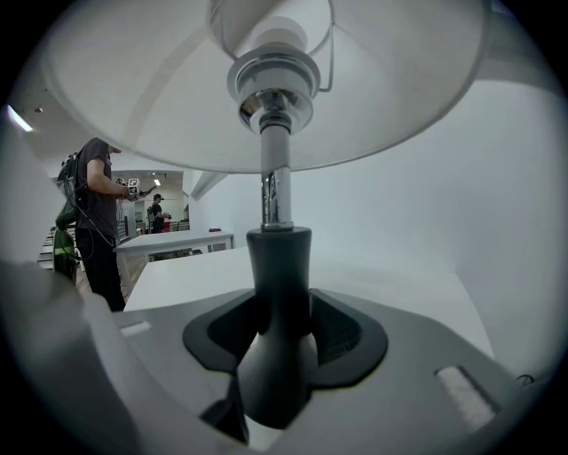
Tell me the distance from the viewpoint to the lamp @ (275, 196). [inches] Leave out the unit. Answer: 3.1
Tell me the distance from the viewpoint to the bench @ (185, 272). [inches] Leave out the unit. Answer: 13.3
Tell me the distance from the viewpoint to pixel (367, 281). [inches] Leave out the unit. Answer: 10.8
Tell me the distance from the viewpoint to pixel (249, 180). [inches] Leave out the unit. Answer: 34.8
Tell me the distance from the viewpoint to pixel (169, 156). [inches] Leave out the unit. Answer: 4.0
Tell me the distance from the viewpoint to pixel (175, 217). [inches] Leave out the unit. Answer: 140.3
